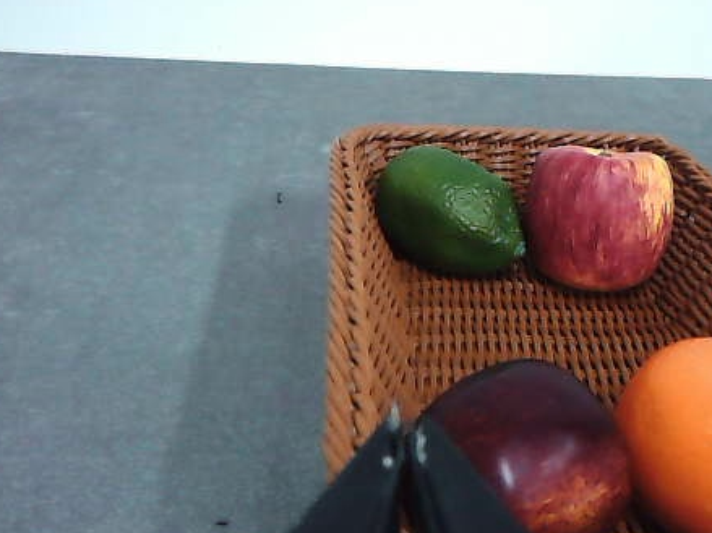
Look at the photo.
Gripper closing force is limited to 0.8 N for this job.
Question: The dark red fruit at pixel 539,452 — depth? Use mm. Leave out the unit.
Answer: 198

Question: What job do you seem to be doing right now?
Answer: Picking or placing fruit at a basket.

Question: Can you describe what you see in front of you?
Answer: I see a brown woven basket on a grey surface, with a dark green fruit, a red and yellow apple, a dark red fruit and an orange fruit in it. The dark tips of my gripper are at the bottom of the view, and the area beyond the surface is bright white.

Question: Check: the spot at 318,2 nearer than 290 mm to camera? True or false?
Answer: false

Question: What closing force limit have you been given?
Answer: 0.8 N

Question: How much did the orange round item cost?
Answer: I can't tell its price from the photo.

